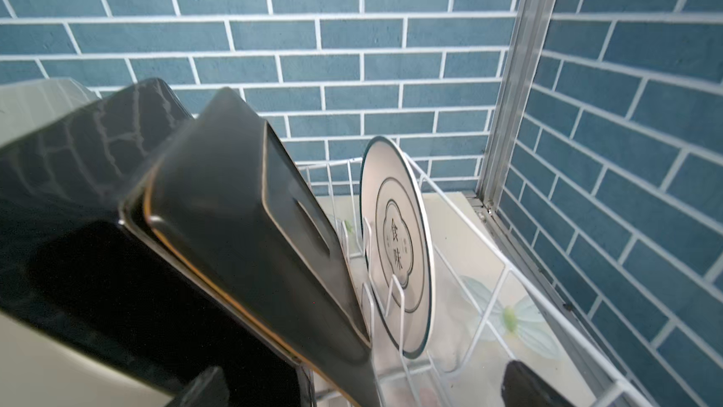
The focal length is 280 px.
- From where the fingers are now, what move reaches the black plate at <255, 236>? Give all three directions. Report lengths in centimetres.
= 4.3 left; 2.5 up; 4.5 forward
